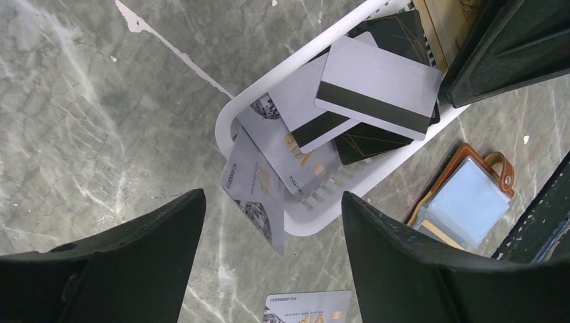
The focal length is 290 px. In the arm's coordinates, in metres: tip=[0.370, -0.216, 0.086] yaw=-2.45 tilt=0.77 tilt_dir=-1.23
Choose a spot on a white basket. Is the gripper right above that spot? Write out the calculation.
White basket: pixel (309, 214)
Where the gripper would land: (263, 188)
Gap right in the image ≈ 0.041 m
Gap up in the image ≈ -0.030 m
Image right, in the arm's axes = (cos(yaw), sin(yaw)) = (cos(-2.45), sin(-2.45)) = (-0.770, -0.638)
Image up, in the arm's axes = (-sin(yaw), cos(yaw)) = (0.638, -0.770)
Move = gap right × image right + gap up × image up = 0.041 × (-0.770, -0.638) + (-0.030) × (0.638, -0.770) = (-0.051, -0.003) m
Target = tip + move = (0.370, -0.216) + (-0.051, -0.003) = (0.319, -0.219) m
Length of the move = √((-0.051)² + (-0.003)²) = 0.051 m
Lined up (within 0.02 m)? 0.051 ≥ 0.02, so no
